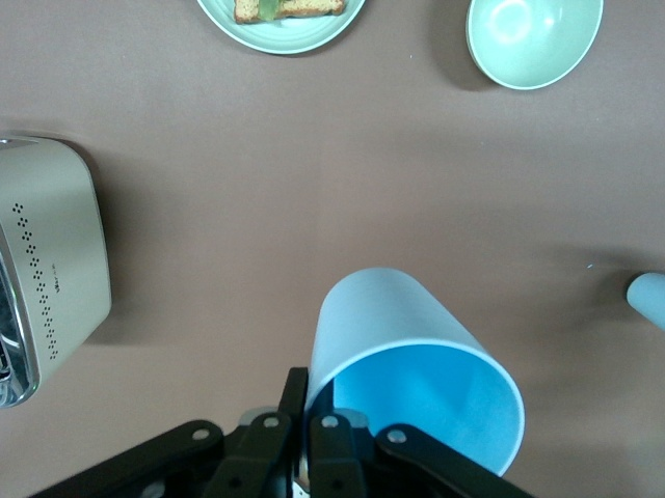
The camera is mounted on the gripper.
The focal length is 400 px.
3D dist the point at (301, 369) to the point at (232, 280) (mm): 414
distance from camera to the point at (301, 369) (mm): 158
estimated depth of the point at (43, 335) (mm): 396
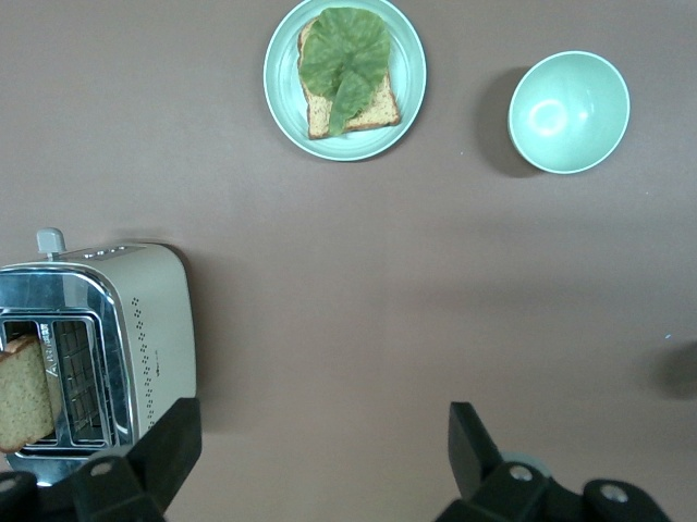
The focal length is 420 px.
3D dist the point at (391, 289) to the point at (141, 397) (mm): 329
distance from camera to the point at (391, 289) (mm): 581
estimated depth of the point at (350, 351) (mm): 600
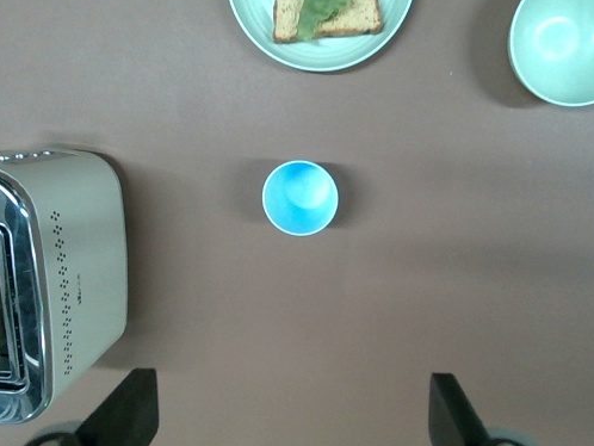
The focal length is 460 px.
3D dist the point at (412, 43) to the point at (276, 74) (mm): 154
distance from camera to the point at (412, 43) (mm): 498
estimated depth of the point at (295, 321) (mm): 589
